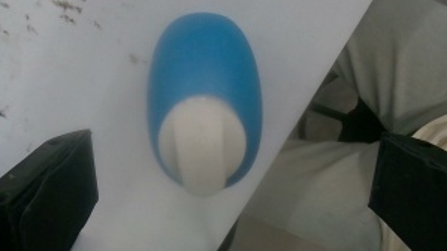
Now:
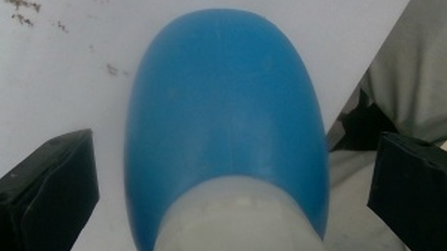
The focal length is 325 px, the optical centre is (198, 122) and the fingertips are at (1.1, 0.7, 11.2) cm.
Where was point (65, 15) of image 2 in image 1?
[100, 16]
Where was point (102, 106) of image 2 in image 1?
[125, 88]
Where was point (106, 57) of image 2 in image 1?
[130, 48]
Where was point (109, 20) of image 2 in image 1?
[133, 20]
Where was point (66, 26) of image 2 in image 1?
[100, 24]
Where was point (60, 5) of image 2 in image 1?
[97, 8]
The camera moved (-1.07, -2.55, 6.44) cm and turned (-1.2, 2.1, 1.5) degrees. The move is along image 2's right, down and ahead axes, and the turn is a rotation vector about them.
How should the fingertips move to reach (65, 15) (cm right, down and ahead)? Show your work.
In image 1: (100, 16)
Lens distortion: small
With the camera's turn undone = (100, 16) rotated by (1.2, -2.1, -1.5) degrees = (83, 10)
Shift in x = 83 - 65 = 18 px
Pixels from centre = 83 - 198 = -115 px
Depth = (focal length * move right - pixels from centre * move ahead) / shift = (325 * (-1.07) - (-115) * 6.44) / 18 = (-347.75 - (-740.6)) / 18 = 392.85 / 18 = 21.8 cm
Right of the camera: about -9.1 cm
Down from the camera: about -7.2 cm
Offset = (right, down, depth) - fingertips = (-9.1, -7.2, 21.8) - (1.1, 0.7, 11.2) = (-10.2, -7.9, 10.6) cm
Between the fingers? no
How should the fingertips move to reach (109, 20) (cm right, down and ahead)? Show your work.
In image 1: (133, 20)
Lens distortion: small
With the camera's turn undone = (133, 20) rotated by (1.2, -2.1, -1.5) degrees = (117, 14)
Shift in x = 117 - 109 = 8 px, too small to triangulate
Depth by eye: about 22.1 cm
Right of the camera = (x - centre x) * depth / focal length = (109 - 198) * 22.1 / 325 = -6.1 cm
Down from the camera = (y - centre y) * depth / focal length = (20 - 122) * 22.1 / 325 = -6.9 cm
Offset = (right, down, depth) - fingertips = (-6.1, -6.9, 22.1) - (1.1, 0.7, 11.2) = (-7.2, -7.6, 10.9) cm
Between the fingers? no
